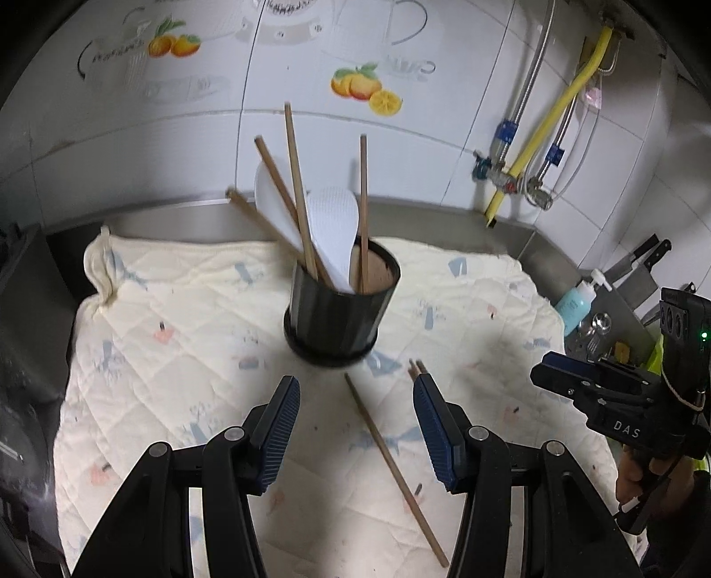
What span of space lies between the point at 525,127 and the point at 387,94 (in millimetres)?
285

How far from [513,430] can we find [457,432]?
29.5cm

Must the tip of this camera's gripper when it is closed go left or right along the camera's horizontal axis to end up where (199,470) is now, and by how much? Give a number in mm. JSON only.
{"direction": "left", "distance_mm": 47}

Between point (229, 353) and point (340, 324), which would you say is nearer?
point (340, 324)

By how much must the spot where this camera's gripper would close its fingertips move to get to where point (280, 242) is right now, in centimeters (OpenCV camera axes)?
(-5.8, -8.6, 7.0)

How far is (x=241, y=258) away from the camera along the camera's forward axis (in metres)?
0.34

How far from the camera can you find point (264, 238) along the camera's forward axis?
0.35m

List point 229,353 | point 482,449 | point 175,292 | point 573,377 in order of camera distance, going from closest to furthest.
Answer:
point 482,449 < point 573,377 < point 229,353 < point 175,292

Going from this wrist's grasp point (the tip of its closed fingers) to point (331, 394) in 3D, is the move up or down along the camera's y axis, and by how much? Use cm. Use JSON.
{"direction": "down", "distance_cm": 5.5}

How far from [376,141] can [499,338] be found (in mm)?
353

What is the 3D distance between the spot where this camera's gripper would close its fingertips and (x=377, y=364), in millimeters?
193

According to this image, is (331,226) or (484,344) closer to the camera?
(331,226)

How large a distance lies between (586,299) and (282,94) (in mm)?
631

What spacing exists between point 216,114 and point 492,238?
538mm

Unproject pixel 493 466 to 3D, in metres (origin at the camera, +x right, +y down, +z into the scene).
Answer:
(0.038, 0.044, 0.061)

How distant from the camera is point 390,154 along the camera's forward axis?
34.4cm

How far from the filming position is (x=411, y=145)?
1.115 feet

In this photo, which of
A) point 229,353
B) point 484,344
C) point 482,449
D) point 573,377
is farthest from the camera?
point 484,344

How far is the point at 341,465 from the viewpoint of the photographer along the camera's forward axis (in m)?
0.23

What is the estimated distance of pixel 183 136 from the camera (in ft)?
0.74

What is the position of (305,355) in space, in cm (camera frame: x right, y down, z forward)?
(-5.6, 5.2, 29.3)

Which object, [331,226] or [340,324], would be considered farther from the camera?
[331,226]

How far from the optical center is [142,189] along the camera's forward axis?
9.64 inches

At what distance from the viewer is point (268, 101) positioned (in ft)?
0.77

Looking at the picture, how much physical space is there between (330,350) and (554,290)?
55.7 cm

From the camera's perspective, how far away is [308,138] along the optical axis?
0.956 ft

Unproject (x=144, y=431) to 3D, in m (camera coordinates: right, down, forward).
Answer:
(-0.207, 0.120, 0.187)
